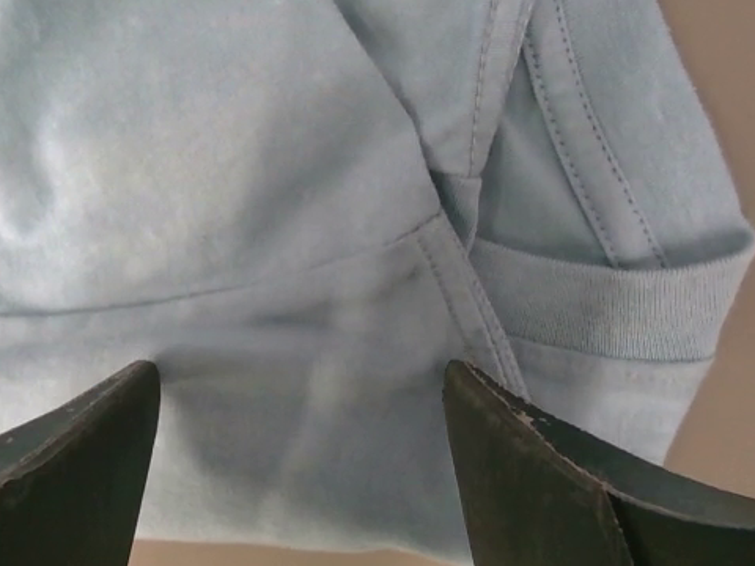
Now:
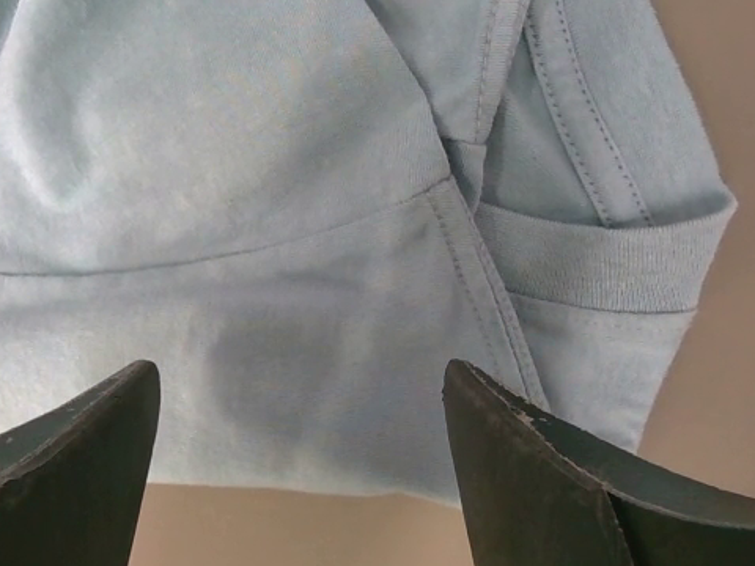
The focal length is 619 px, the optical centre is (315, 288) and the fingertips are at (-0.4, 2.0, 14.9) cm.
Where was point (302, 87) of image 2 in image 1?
[278, 115]
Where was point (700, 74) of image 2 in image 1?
[719, 98]
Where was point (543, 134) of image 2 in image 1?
[544, 164]
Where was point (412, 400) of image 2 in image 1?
[403, 448]
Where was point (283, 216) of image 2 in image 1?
[261, 253]
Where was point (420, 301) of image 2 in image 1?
[411, 344]
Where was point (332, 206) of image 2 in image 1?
[314, 244]
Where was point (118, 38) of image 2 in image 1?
[77, 61]
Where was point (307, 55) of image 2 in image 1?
[282, 80]
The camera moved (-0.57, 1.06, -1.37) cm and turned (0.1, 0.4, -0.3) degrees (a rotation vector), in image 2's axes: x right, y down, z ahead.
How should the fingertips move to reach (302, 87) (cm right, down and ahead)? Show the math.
In image 1: (278, 115)
Lens distortion: small
Without the rotation = (278, 115) rotated by (-0.1, -0.4, 0.3) degrees = (275, 116)
Disparity in y = 116 - 87 = 29 px
Pixels from centre = 116 - 288 = -172 px
Depth = (focal length * move down - pixels from centre * move ahead) / disparity = (619 * 1.06 - (-172) * (-1.37)) / 29 = (656.14 - 235.64) / 29 = 420.5 / 29 = 14.5 cm
Right of the camera = (x - centre x) * depth / focal length = (302 - 315) * 14.5 / 619 = -0.3 cm
Down from the camera = (y - centre y) * depth / focal length = (87 - 288) * 14.5 / 619 = -4.7 cm
Offset = (right, down, depth) - fingertips = (-0.3, -4.7, 14.5) - (-0.4, 2.0, 14.9) = (0.1, -6.7, -0.4) cm
Between the fingers? no
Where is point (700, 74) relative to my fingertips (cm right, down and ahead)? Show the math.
In image 1: (719, 98)
Lens distortion: small
Without the rotation = (719, 98) rotated by (-0.1, -0.4, 0.3) degrees = (714, 102)
Disparity in y = 102 - 74 = 28 px
Pixels from centre = 102 - 288 = -186 px
Depth = (focal length * move down - pixels from centre * move ahead) / disparity = (619 * 1.06 - (-186) * (-1.37)) / 28 = (656.14 - 254.82) / 28 = 401.32 / 28 = 14.3 cm
Right of the camera = (x - centre x) * depth / focal length = (700 - 315) * 14.3 / 619 = 8.9 cm
Down from the camera = (y - centre y) * depth / focal length = (74 - 288) * 14.3 / 619 = -4.9 cm
Offset = (right, down, depth) - fingertips = (8.9, -4.9, 14.3) - (-0.4, 2.0, 14.9) = (9.3, -6.9, -0.6) cm
Between the fingers? no
